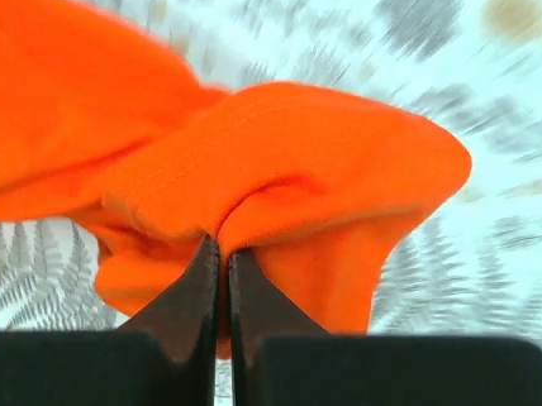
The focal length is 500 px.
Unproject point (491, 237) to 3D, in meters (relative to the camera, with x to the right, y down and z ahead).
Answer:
(0.140, 0.021, 0.329)

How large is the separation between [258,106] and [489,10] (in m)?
0.265

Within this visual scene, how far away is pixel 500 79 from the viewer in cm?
33.9

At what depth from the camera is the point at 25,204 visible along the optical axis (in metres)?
0.194

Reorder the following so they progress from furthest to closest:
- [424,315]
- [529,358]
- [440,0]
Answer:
[440,0] → [424,315] → [529,358]

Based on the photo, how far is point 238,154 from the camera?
14.7 centimetres

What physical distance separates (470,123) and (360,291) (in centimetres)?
23.0

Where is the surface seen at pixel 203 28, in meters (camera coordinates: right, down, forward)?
(-0.052, -0.134, 0.374)

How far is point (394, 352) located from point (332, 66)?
0.341 metres

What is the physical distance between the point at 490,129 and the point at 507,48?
57 millimetres

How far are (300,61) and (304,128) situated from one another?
0.225m

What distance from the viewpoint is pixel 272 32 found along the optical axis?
36.5 centimetres

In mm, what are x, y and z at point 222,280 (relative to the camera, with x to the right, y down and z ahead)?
(-11, 18, 115)

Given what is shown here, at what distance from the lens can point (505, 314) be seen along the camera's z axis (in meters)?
0.323

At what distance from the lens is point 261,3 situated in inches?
14.54

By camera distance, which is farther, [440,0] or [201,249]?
[440,0]

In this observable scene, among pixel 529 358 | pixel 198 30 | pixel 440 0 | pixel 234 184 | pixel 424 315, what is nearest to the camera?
pixel 529 358

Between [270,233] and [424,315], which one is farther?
[424,315]

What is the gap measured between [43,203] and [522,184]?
0.287 metres

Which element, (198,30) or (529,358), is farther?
(198,30)

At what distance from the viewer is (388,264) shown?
0.336 meters

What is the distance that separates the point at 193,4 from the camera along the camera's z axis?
1.239 ft

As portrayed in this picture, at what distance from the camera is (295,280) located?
142 millimetres
